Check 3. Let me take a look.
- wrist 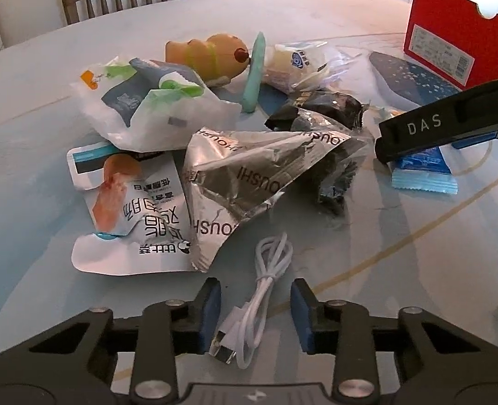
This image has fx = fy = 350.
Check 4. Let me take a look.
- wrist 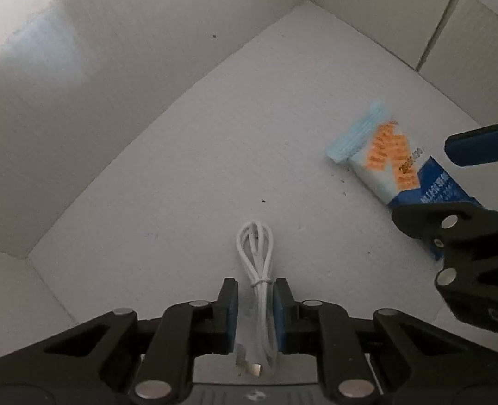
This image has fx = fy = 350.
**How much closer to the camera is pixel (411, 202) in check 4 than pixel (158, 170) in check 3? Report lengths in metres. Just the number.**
0.05

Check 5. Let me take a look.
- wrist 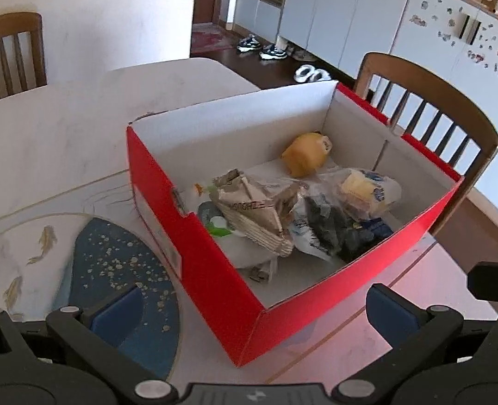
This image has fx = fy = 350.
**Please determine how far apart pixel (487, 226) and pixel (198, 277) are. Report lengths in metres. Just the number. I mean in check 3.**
0.20

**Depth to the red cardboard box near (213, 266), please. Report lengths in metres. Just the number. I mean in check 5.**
0.23

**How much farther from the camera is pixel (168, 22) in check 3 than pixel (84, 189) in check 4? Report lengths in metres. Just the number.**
0.27

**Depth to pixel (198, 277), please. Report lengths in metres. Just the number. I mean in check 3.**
0.18

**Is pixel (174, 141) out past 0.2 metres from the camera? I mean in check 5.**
Yes

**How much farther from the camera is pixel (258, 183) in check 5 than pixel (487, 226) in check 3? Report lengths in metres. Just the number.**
0.10

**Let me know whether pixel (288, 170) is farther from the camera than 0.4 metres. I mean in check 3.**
No

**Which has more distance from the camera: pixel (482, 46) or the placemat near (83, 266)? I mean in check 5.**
pixel (482, 46)

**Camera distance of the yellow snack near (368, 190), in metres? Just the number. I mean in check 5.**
0.36

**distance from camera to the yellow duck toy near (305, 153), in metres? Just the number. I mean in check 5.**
0.41

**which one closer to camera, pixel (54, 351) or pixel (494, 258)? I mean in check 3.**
pixel (54, 351)

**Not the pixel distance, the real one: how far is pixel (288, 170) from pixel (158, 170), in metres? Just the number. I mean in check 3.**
0.09

